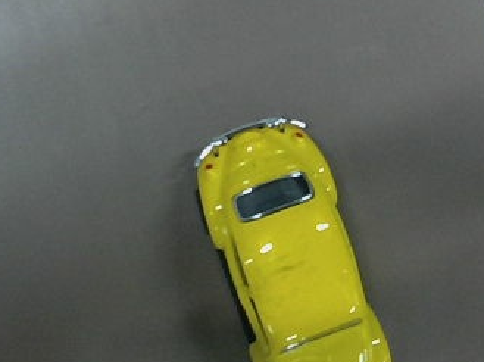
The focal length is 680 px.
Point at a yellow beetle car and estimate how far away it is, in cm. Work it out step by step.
Pixel: (319, 352)
Endpoints: (235, 288), (350, 249)
Size in pixels = √((350 − 235)² + (288 − 249)²) = 121 px
Actual size ≈ 4.0 cm
Distance = focal length × actual size ÷ size in pixels = 680 × 4.0 ÷ 121 = 22.5 cm
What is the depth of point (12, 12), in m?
0.229
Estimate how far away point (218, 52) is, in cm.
23.9
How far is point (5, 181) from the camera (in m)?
0.235
